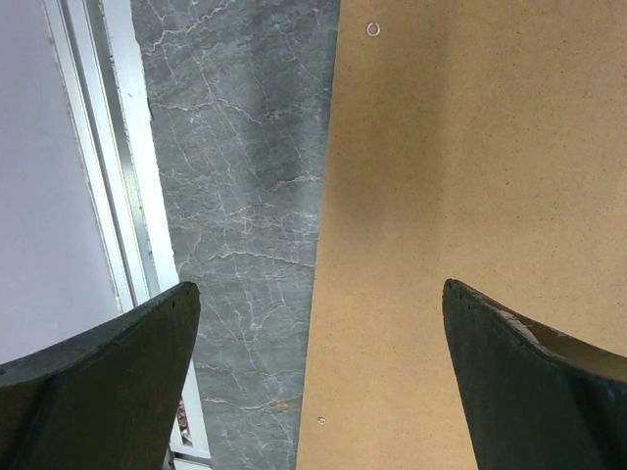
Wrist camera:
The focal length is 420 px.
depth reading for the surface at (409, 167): 17cm.
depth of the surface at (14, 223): 23cm.
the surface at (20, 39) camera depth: 22cm.
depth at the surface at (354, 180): 18cm.
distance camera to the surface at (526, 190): 16cm.
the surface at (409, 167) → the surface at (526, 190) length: 5cm.
